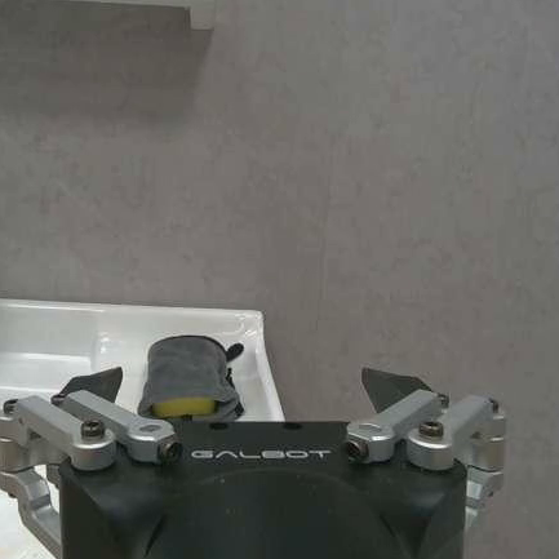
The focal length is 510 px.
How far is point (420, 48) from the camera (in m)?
0.65
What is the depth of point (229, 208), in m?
0.69
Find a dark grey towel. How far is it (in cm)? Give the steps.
Location: (186, 364)
Edges: (147, 378), (230, 378)
Apparent span = 230 - 147 = 83 px
Real span ~ 9.1 cm
Depth = focal length * real span / apparent span = 510 * 9.1 / 83 = 55.9 cm
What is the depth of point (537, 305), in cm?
72.2
